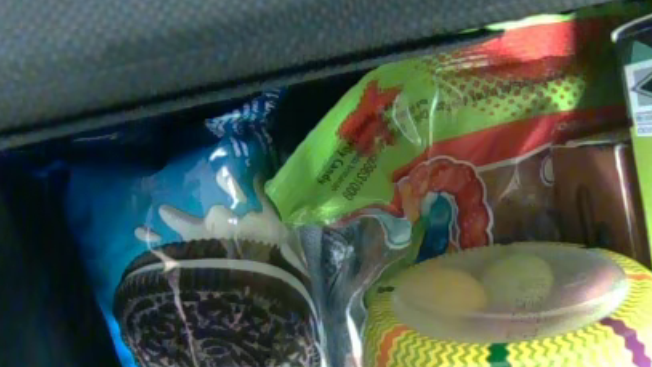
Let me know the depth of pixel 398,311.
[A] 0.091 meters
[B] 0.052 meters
A
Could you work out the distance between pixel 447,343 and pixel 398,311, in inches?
0.5 inches
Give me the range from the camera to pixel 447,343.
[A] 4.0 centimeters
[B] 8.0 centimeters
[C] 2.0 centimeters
B
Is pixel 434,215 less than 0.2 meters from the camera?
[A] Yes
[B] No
A
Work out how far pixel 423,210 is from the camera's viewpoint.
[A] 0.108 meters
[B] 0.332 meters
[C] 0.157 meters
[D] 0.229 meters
A
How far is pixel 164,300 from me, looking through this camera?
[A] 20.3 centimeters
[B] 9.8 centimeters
B
